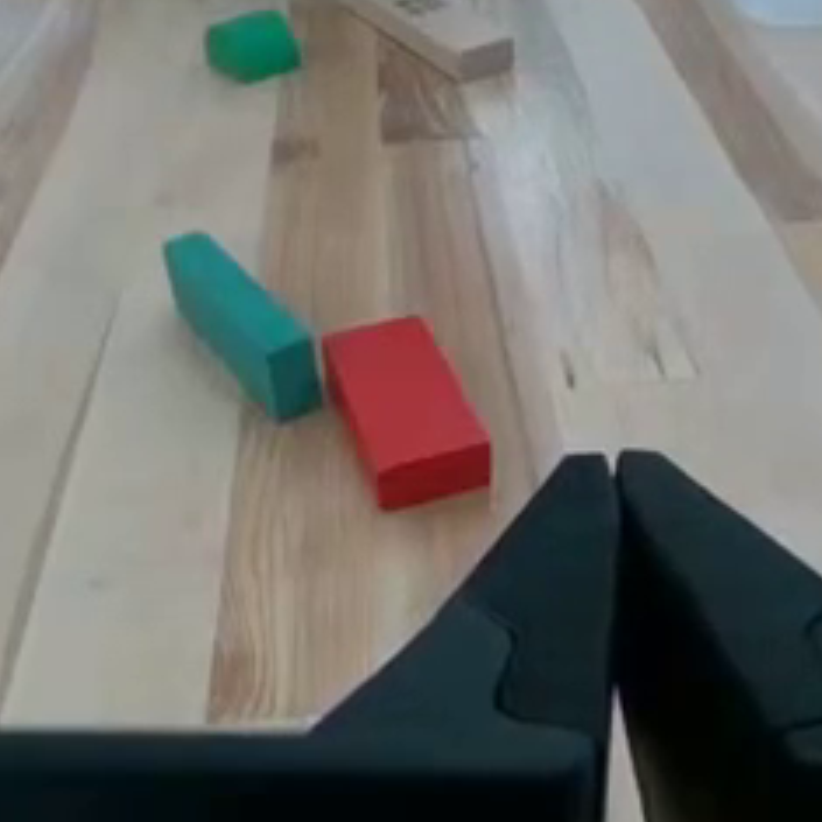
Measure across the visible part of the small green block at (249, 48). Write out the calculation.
Real size ≈ 4.0 cm
Endpoints: (207, 60), (292, 36)
Size in pixels = √((292 − 207)² + (60 − 36)²) = 88 px
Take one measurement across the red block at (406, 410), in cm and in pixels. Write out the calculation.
Real size ≈ 3.1 cm
Endpoints: (355, 434), (460, 386)
Size in pixels = √((460 − 355)² + (434 − 386)²) = 115 px
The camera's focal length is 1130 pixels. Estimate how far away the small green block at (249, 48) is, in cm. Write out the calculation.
Depth = focal length × real size / size in pixels = 1130 × 4.0 / 88 = 51.4 cm
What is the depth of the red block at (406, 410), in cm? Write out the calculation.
Depth = focal length × real size / size in pixels = 1130 × 3.1 / 115 = 30.5 cm
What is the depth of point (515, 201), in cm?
41.3
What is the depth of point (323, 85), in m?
0.50
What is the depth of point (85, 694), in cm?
24.2
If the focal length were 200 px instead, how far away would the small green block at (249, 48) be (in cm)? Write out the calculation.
Depth = focal length × real size / size in pixels = 200 × 4.0 / 88 = 9.1 cm
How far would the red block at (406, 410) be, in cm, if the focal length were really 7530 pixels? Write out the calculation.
Depth = focal length × real size / size in pixels = 7530 × 3.1 / 115 = 203.0 cm
